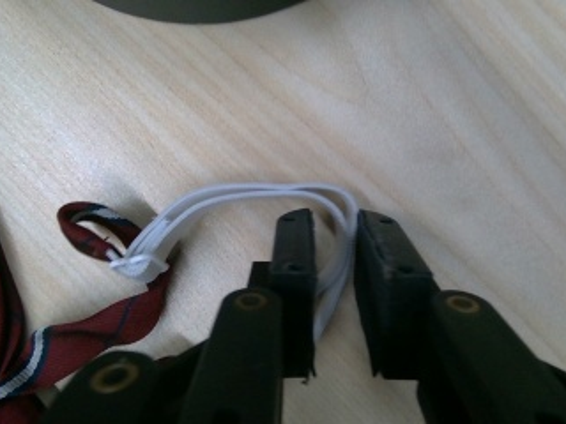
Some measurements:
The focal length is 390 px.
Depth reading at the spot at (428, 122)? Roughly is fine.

About 11 cm

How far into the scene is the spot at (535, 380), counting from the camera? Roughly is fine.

About 5 cm

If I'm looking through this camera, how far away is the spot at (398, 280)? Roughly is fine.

About 7 cm

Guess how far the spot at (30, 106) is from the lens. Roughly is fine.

About 11 cm

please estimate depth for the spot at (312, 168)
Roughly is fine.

About 11 cm

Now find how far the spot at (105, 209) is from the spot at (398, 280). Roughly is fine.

About 8 cm

